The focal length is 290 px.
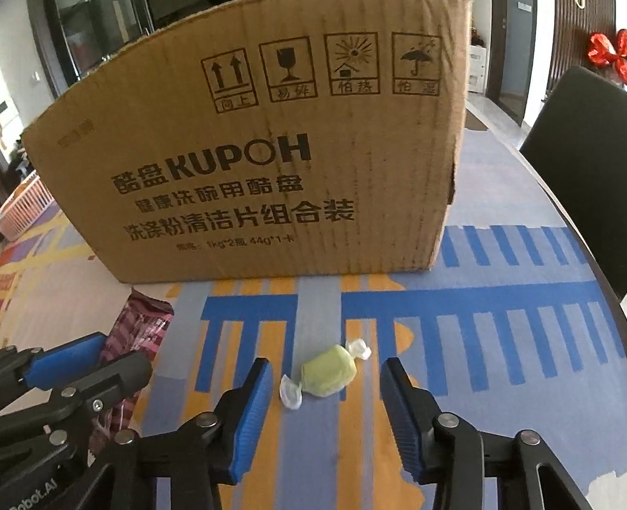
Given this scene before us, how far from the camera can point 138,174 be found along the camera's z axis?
118 mm

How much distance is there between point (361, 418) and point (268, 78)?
0.471 ft

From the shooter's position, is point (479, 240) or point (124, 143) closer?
point (124, 143)

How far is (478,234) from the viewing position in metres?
0.181

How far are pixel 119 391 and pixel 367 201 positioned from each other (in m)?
0.134

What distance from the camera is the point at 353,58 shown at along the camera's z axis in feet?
0.258

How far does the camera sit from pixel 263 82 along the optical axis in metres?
0.087

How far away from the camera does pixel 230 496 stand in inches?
3.78

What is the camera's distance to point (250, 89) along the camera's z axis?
0.089 m

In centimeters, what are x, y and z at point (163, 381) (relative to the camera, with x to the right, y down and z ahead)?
(-8.9, 7.1, 14.2)

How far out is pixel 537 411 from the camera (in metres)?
0.097

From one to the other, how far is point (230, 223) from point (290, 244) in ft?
0.109

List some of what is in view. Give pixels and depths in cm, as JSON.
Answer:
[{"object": "green wrapped candy", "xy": [326, 375], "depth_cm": 12.4}]

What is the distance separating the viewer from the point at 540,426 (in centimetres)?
9.1

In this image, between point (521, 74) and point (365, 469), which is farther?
point (521, 74)

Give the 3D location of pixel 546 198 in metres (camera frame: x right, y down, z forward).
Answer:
(0.209, -0.059, 0.198)

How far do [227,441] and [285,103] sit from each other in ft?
0.356
